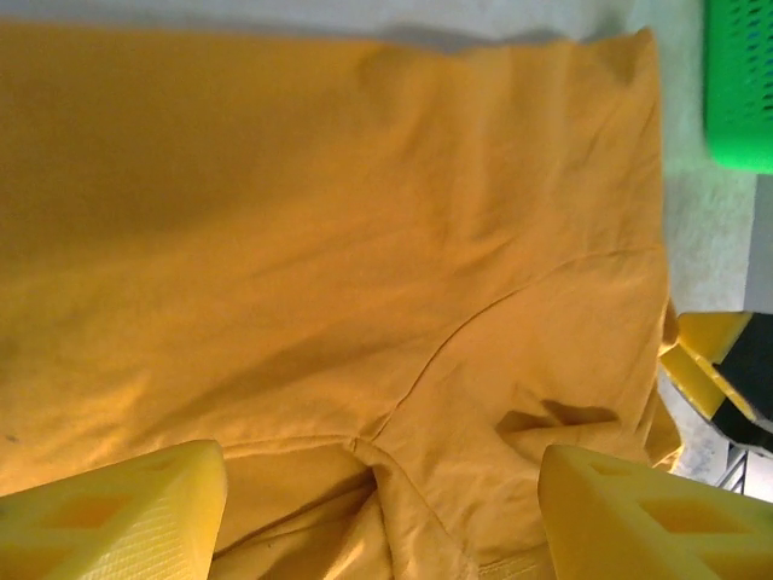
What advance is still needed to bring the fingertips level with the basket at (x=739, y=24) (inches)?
11.8 inches.
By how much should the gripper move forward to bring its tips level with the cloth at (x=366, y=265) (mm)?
92 millimetres.
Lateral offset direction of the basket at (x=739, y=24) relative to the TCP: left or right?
Right.
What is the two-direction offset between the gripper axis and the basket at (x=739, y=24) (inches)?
9.5 inches right, 3.8 inches up.
